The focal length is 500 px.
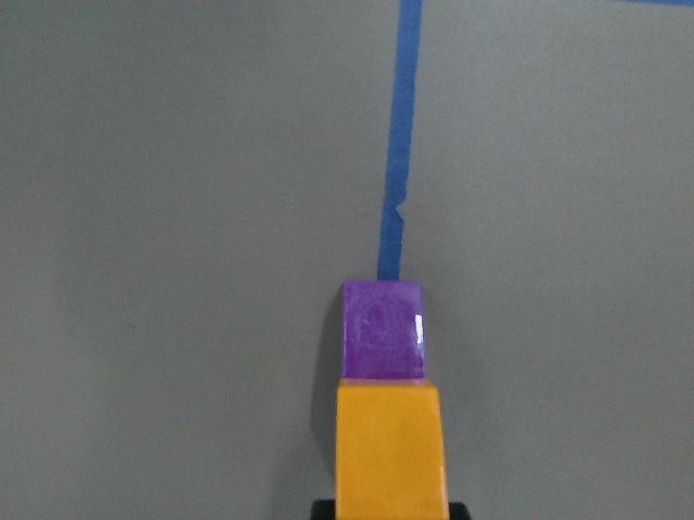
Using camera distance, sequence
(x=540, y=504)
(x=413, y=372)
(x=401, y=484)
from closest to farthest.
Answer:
(x=401, y=484)
(x=413, y=372)
(x=540, y=504)

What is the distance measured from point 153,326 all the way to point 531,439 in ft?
0.56

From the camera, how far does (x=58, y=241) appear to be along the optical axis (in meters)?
0.22

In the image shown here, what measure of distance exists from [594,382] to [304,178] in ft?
0.51

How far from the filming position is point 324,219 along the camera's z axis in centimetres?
21.8

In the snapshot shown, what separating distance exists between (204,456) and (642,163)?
229mm

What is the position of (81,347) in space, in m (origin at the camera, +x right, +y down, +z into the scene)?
(-0.116, 0.039, 0.217)

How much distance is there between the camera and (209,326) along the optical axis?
0.22 m

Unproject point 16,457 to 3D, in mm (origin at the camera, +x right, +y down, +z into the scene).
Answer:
(-144, 87, 216)

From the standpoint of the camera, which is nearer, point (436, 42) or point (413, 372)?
point (413, 372)

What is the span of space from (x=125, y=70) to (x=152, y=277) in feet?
0.30

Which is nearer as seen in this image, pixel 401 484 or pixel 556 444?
pixel 401 484

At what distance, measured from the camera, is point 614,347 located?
0.22 m

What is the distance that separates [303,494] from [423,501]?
0.290 ft

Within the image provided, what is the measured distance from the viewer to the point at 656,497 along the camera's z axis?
0.21 m

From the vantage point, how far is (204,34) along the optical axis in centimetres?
22.0

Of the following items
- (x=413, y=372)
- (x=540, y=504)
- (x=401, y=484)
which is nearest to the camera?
(x=401, y=484)

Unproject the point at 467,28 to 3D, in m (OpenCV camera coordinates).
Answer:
(0.053, -0.101, 0.220)

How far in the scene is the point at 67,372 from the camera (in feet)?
0.71

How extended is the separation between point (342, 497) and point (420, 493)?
0.02 meters

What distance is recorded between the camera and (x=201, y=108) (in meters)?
0.22

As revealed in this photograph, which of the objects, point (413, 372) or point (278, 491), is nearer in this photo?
point (413, 372)

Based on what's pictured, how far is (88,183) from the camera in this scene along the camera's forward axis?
21.9 centimetres
